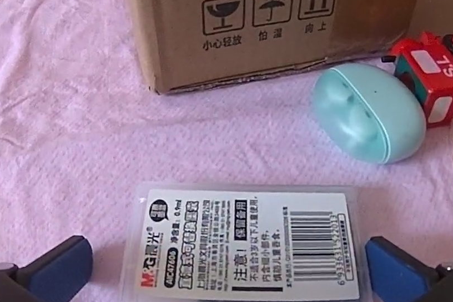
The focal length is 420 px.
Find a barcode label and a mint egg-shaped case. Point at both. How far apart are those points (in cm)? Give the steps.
Barcode label: pixel (250, 250), depth ~ 14.1 cm
Mint egg-shaped case: pixel (369, 120), depth ~ 17.2 cm
Difference in the image plane ~ 7.1 cm
Depth difference = 17.2 - 14.1 = 3.1 cm
Distance = sqrt(difference in the image plane**2 + depth difference**2) = sqrt(7.1**2 + 3.1**2) = 7.7 cm
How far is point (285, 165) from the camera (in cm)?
18.0
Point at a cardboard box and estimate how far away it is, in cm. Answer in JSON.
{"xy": [288, 14], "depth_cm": 19.1}
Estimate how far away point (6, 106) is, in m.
0.203
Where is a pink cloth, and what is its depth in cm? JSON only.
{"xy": [11, 114], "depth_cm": 19.9}
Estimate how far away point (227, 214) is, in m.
0.152
